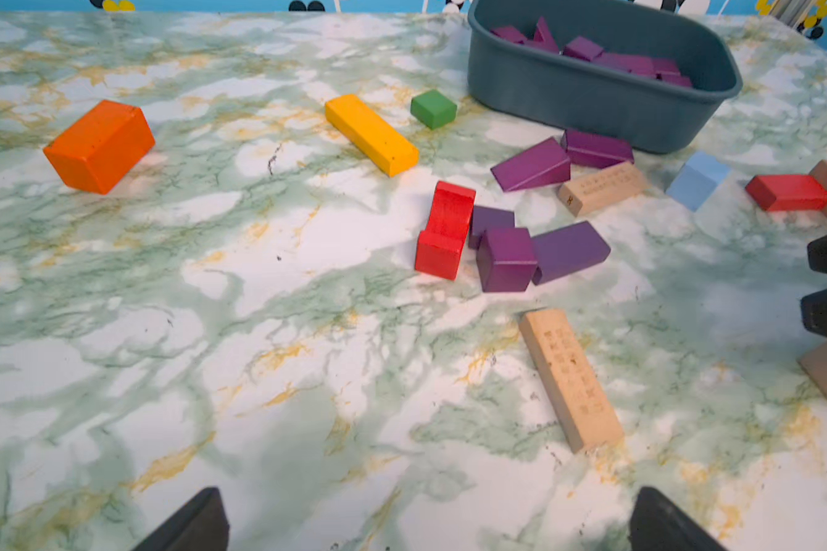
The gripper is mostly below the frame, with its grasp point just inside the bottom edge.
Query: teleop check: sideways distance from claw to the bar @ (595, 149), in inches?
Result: Right: 6.0 in.
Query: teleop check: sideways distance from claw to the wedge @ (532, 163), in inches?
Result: Right: 3.6 in.
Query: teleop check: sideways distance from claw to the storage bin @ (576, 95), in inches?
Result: Right: 5.4 in.
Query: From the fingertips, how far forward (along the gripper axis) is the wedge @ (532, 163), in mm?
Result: 280 mm.
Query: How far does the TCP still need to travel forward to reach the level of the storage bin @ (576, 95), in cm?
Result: 32.8 cm.
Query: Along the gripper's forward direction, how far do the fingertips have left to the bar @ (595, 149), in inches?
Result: 12.1 in.
